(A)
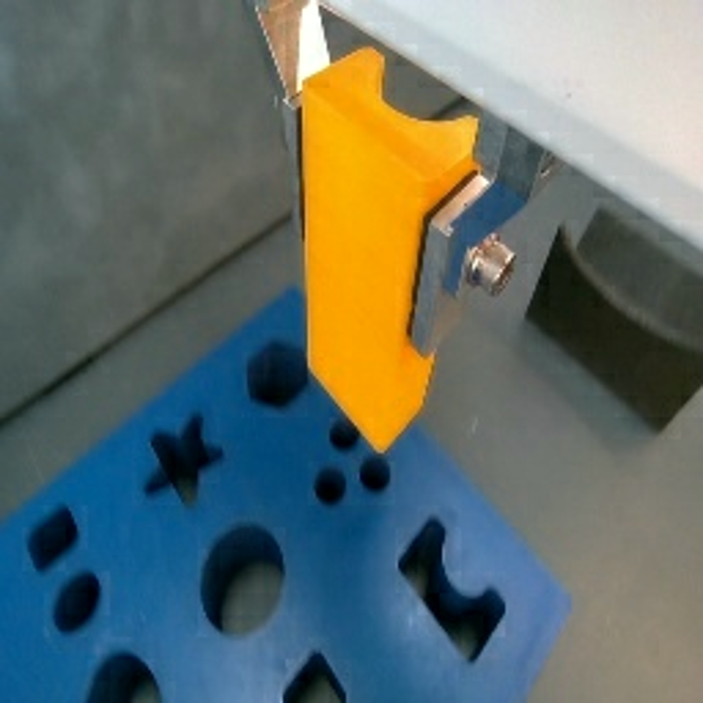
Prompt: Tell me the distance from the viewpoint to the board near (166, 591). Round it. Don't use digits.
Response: nine inches

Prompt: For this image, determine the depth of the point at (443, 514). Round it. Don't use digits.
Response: nine inches

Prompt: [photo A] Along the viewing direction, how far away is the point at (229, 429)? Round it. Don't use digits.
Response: ten inches

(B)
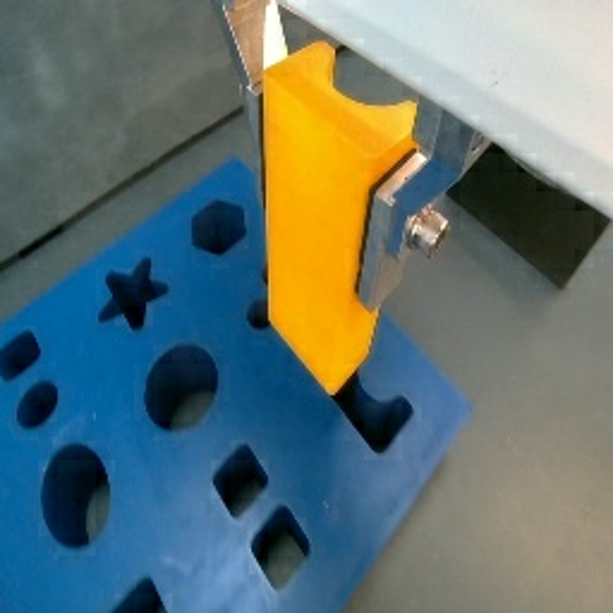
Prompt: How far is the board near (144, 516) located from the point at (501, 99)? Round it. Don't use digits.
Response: eight inches

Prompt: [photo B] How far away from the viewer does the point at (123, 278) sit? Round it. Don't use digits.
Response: ten inches

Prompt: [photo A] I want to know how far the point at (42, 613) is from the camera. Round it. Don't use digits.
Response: eight inches

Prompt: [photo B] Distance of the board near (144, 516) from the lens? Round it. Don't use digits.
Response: seven inches

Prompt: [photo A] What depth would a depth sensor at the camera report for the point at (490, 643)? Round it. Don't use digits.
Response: eight inches

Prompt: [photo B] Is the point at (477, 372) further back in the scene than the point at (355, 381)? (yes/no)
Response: yes

